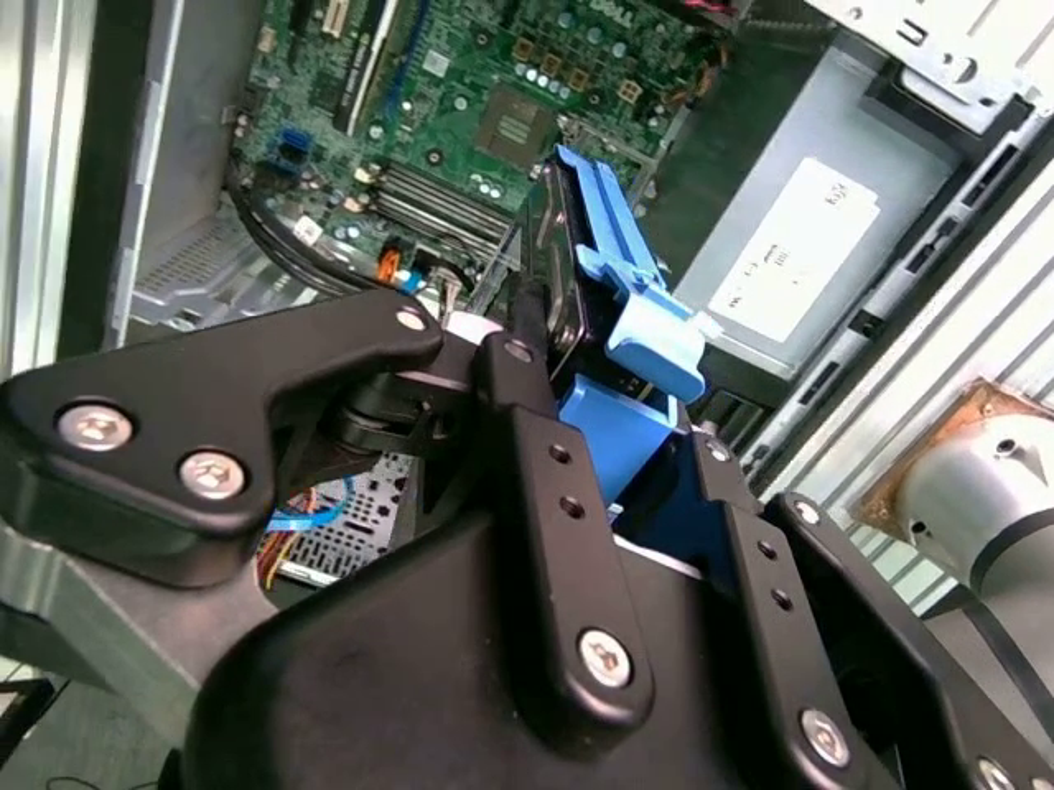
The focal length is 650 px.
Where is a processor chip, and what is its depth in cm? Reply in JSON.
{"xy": [517, 127], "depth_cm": 40.2}
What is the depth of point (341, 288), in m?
0.39
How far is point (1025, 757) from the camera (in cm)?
8.3
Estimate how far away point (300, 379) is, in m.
0.09
